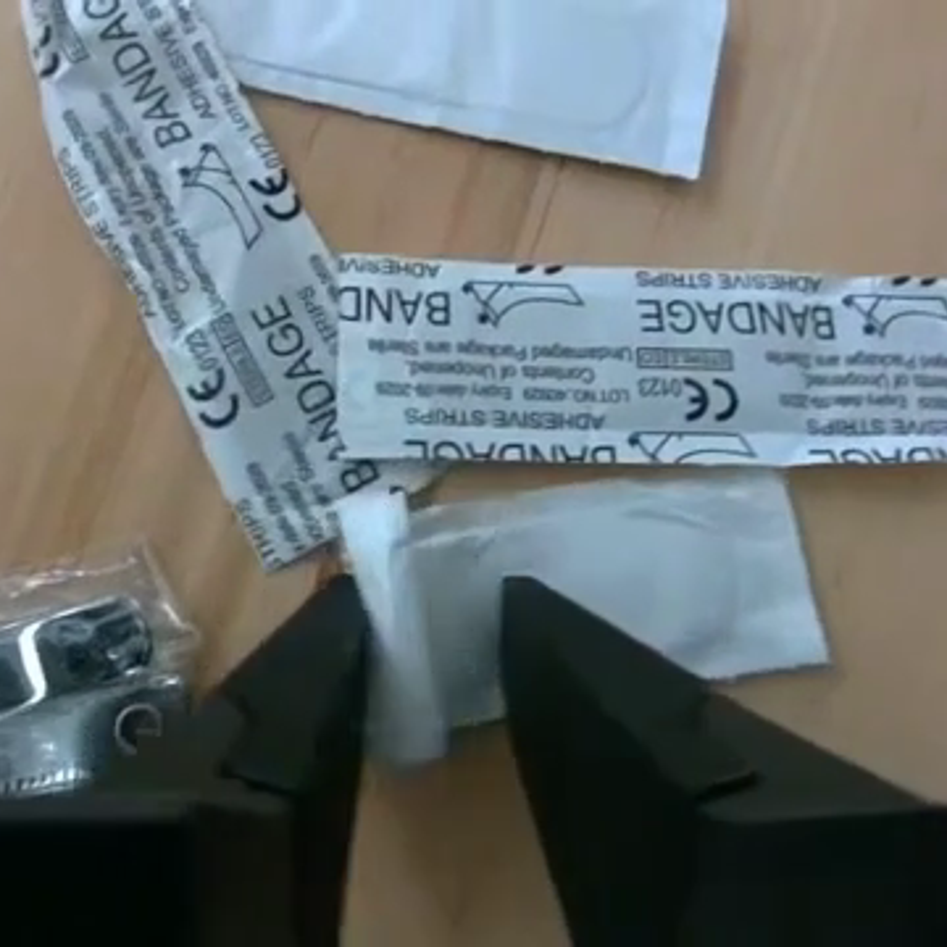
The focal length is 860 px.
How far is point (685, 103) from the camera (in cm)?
10.1
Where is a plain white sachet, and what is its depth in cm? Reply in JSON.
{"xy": [572, 77], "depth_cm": 10.1}
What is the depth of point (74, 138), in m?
0.098
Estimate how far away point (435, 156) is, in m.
0.101
